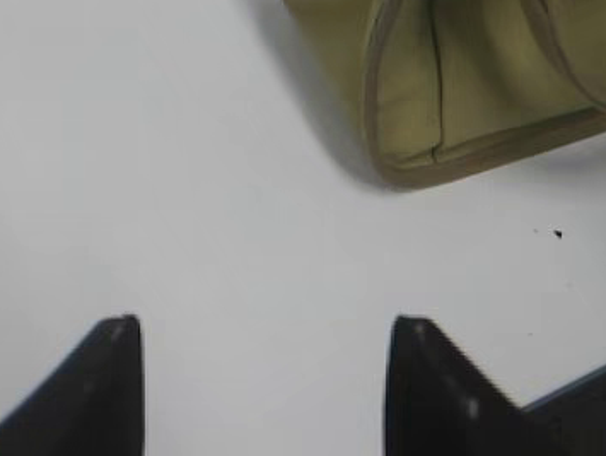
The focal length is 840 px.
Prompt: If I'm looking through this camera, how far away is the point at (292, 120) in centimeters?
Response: 42.5

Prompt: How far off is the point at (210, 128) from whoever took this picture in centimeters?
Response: 42.0

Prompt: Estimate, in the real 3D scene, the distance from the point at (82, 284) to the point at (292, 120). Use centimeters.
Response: 13.4

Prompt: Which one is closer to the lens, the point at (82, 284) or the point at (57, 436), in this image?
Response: point at (57, 436)

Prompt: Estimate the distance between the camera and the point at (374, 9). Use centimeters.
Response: 33.5

